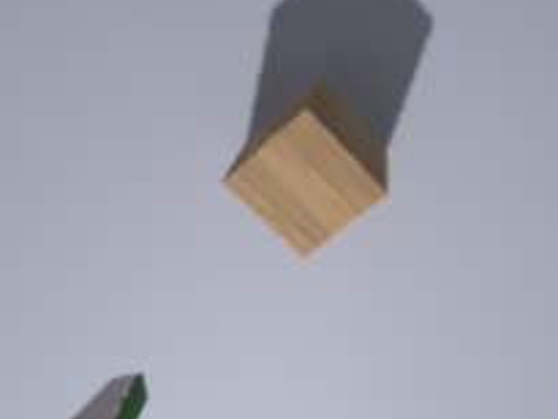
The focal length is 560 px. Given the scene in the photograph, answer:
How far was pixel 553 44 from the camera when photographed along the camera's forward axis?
19.7cm

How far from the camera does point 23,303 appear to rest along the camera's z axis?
0.979 ft

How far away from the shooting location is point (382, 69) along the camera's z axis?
214 millimetres

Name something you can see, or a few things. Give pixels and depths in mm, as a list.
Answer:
- cube (308,170): 193 mm

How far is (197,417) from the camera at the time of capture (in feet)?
1.047
